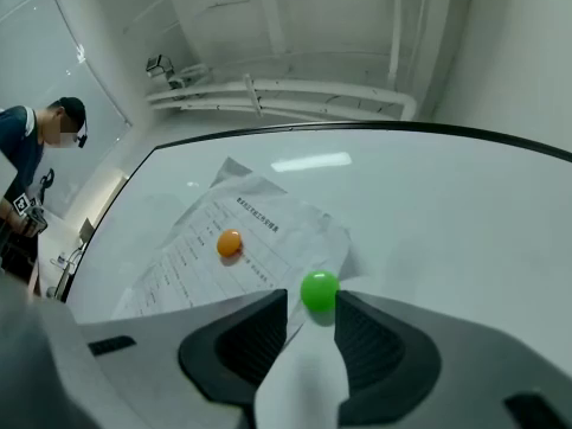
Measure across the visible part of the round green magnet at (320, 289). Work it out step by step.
True size: about 2.8 cm
Opposite edges: (320, 271), (320, 311)
Size in the image = 311 - 271 = 40 px
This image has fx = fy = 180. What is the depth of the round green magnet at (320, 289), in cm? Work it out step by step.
Distance from the camera = focal length * true size / size in the image = 180 * 2.8 / 40 = 12.6 cm
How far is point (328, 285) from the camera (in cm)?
12.0
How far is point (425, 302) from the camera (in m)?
0.101
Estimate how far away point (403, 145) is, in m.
0.185
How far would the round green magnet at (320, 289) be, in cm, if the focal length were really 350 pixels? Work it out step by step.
Distance from the camera = focal length * true size / size in the image = 350 * 2.8 / 40 = 24.5 cm
